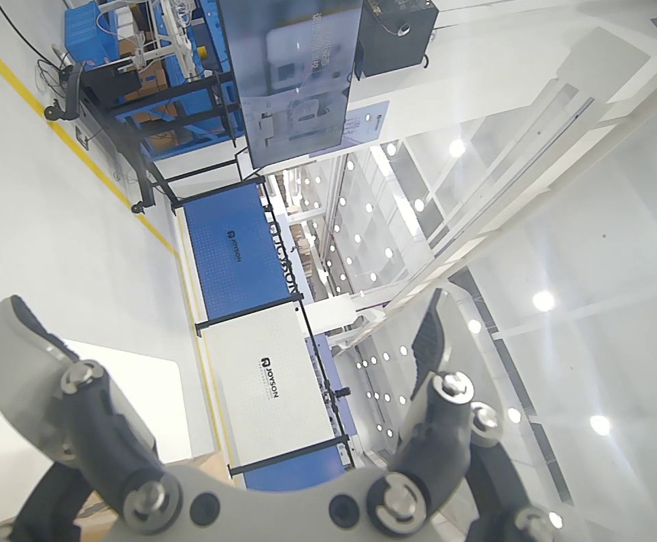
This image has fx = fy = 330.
Is the surface at <398, 132> farther from the camera than the surface at <521, 363>? No.
Kindly provide the distance between the surface at <176, 215> and the surface at <398, 132>. Reply in plain English. I get 2.74 meters.
Which is farther out, the surface at <139, 341> or the surface at <176, 215>? Reply in plain English. It's the surface at <176, 215>.
